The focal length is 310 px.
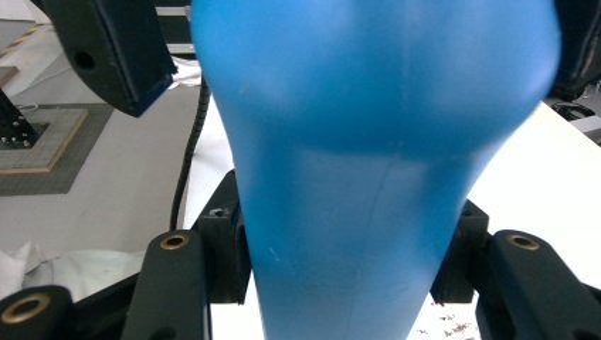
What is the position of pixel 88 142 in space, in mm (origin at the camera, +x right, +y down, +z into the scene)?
(-939, -120, 1360)

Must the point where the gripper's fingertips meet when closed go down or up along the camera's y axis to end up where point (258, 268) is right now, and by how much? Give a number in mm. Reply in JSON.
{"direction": "down", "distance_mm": 18}

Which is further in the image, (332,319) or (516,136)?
(516,136)

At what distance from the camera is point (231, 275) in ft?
0.250

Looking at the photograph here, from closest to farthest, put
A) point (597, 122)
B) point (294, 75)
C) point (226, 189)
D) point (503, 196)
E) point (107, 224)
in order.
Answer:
point (294, 75) → point (226, 189) → point (503, 196) → point (107, 224) → point (597, 122)

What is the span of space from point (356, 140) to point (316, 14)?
0.016 meters

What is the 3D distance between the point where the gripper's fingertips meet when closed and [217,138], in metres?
0.332

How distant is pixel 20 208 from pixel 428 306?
55.23 inches

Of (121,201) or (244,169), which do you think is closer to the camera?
(244,169)

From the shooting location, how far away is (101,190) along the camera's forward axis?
3.859 feet

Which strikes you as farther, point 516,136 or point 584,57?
point 516,136

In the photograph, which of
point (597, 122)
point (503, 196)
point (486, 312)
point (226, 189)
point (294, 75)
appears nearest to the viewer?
point (294, 75)

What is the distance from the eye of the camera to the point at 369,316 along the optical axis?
77 mm

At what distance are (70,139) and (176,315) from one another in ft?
5.445

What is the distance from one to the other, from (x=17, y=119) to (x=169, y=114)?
579 mm

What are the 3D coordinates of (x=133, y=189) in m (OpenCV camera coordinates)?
(-0.641, 0.076, 1.185)

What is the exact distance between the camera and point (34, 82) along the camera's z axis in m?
1.661

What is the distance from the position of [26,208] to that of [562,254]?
149.0 cm

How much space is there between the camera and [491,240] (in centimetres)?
7.2

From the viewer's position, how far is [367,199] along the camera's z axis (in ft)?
0.165

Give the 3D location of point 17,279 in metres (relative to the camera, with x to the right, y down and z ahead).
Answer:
(-0.328, 0.128, 0.356)

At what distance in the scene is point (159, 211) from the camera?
1118 millimetres

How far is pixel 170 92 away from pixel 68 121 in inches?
19.16

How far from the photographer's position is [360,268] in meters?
0.064

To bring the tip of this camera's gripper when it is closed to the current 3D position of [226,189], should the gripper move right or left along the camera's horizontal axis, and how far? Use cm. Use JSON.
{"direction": "left", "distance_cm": 3.0}

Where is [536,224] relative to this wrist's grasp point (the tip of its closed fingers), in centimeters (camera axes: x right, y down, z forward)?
(25.0, 5.4, 22.2)

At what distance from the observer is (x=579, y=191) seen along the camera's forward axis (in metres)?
0.373
